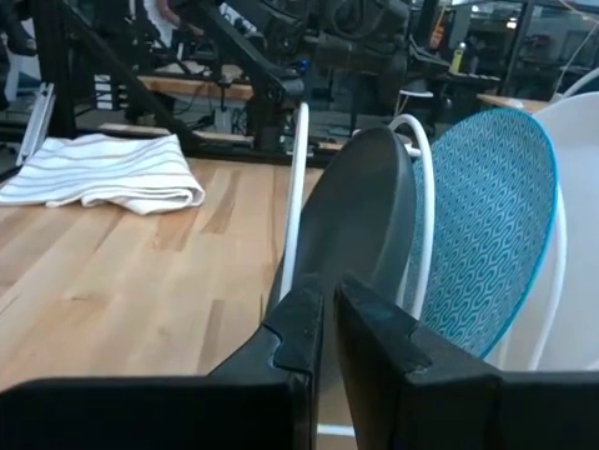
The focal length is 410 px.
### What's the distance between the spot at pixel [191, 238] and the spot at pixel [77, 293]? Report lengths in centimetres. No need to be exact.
14

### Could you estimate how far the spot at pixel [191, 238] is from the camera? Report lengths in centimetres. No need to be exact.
47

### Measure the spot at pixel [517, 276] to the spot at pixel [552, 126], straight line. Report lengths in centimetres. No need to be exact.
16

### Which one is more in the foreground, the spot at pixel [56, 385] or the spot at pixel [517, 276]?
spot at pixel [56, 385]

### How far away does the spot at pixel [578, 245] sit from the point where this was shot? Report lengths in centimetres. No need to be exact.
25

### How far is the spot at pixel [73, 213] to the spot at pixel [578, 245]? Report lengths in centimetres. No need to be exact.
51

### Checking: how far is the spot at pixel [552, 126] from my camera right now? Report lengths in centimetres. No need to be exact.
30

